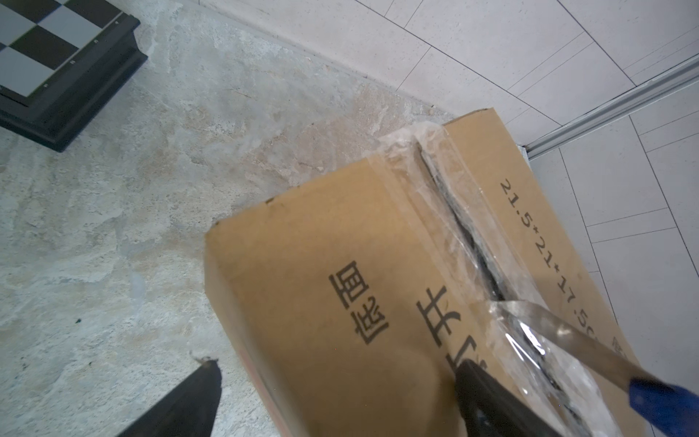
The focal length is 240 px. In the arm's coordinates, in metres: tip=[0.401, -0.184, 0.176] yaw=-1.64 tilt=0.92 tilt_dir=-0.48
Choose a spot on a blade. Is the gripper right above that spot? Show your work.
Blade: pixel (542, 321)
Going straight down, the gripper lands at: (335, 374)
Error right in the picture ~ 0.091 m
Error up in the picture ~ 0.017 m
Picture right, in the arm's axes = (cos(yaw), sin(yaw)) = (cos(-1.64), sin(-1.64)) = (-0.069, -0.998)
Picture up, in the arm's axes = (-sin(yaw), cos(yaw)) = (0.998, -0.069)
Move = error right * picture right + error up * picture up = 0.091 * (-0.069, -0.998) + 0.017 * (0.998, -0.069) = (0.011, -0.092) m
Goal = tip + move = (0.401, -0.184) + (0.011, -0.092) = (0.412, -0.276) m
Length of the move = sqrt(0.011**2 + (-0.092)**2) = 0.093 m
Lined up (within 0.02 m)? 0.093 >= 0.02, so no
